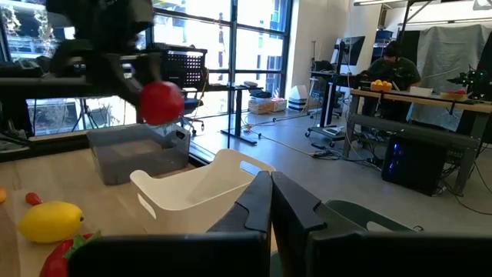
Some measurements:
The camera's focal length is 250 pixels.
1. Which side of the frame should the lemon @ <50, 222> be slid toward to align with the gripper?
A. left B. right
B.
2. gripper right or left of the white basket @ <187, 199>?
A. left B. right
B.
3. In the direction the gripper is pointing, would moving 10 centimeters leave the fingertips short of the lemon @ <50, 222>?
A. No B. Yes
B.
